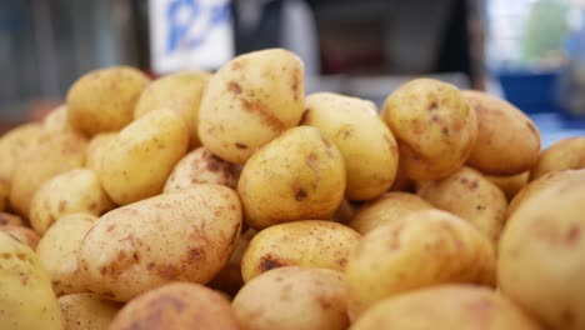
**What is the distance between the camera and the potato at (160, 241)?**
524 millimeters

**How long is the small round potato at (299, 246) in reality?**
72 millimeters

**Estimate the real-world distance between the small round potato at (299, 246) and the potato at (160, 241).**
81 millimeters

